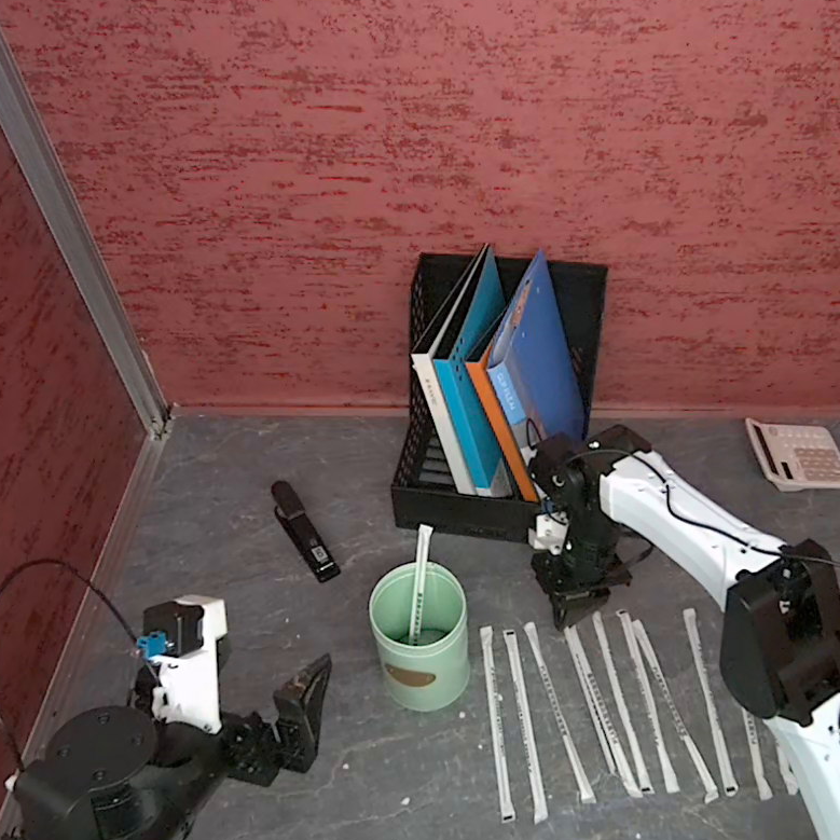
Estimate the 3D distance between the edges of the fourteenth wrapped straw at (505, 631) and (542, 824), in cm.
22.9
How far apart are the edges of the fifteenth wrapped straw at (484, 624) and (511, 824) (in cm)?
23.5
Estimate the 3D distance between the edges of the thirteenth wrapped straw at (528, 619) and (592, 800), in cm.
22.8
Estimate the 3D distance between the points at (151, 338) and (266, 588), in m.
0.43
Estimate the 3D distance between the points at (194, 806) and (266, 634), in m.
0.47
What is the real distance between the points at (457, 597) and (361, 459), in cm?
39.7
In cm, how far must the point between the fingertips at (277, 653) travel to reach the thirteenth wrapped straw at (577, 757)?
40.3
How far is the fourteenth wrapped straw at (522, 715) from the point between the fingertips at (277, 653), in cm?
36.9
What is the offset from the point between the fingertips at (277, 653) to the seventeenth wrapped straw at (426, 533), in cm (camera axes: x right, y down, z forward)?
10.5, -8.8, 20.8
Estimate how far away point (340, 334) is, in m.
1.15
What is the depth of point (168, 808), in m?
0.51
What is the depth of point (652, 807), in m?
0.86
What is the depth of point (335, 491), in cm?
114.1
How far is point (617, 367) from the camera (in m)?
1.18
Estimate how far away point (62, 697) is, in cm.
98.2
